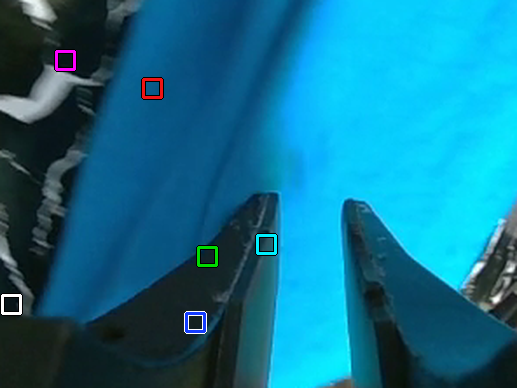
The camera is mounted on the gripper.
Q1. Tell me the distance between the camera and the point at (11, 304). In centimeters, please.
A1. roughly 16.6 centimeters

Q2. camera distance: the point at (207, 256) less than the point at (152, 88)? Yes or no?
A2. yes

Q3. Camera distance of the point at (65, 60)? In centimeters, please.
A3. roughly 13.9 centimeters

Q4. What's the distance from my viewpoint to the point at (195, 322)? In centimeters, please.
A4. roughly 8.4 centimeters

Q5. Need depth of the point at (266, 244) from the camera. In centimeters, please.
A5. roughly 12.7 centimeters

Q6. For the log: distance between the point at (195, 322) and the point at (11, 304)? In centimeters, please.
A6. roughly 9.7 centimeters

